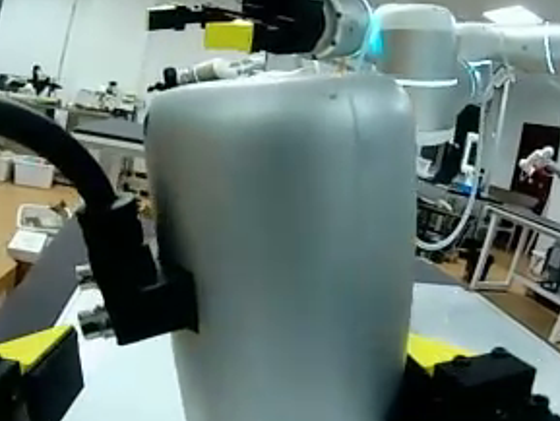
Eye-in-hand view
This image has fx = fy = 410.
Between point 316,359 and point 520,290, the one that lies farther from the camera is point 520,290.
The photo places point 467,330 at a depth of 479 millimetres.
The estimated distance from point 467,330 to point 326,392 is 486 millimetres.
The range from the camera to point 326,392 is 73 millimetres.
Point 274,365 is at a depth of 71 millimetres.
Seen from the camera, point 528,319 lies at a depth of 2778 millimetres.
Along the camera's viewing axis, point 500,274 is 3742 millimetres out.
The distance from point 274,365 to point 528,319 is 3475 millimetres.
